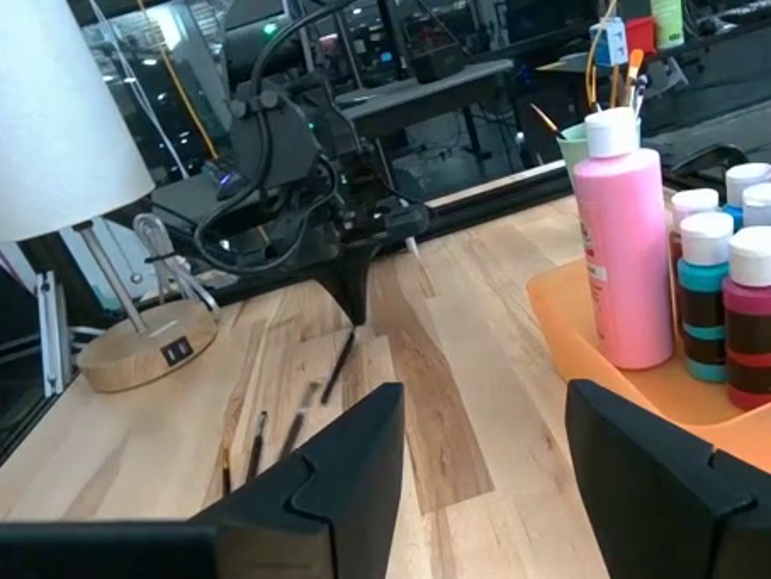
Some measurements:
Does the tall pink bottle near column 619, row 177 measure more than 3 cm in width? Yes
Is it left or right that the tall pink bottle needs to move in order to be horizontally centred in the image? Left
